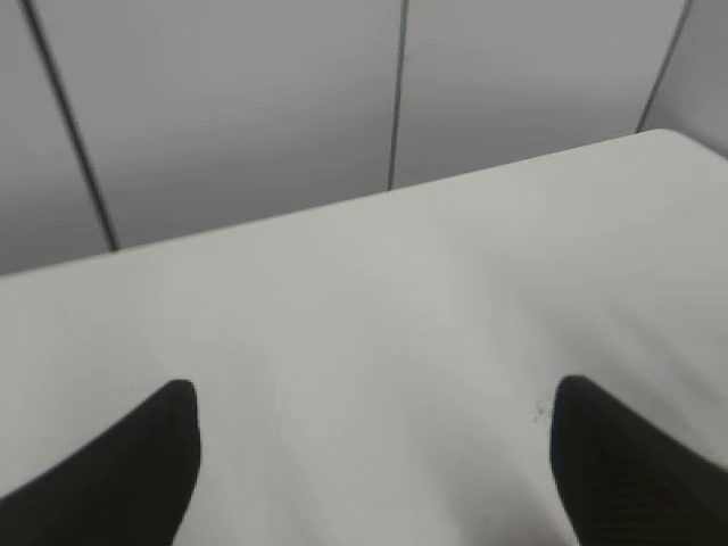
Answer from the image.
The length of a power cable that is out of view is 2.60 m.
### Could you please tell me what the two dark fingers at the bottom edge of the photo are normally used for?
They are normally used for gripping and holding objects.

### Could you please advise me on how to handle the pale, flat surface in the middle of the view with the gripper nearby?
Please approach it slowly and touch it only lightly, so that the gripper fingers don't scratch or bump it.

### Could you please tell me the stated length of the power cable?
The stated length of the power cable is 2.60 m.

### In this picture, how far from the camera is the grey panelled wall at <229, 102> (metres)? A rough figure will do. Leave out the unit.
0.55

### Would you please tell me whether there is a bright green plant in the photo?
No, there is no bright green plant in the photo.

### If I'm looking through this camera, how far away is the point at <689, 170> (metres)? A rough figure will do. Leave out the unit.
0.63

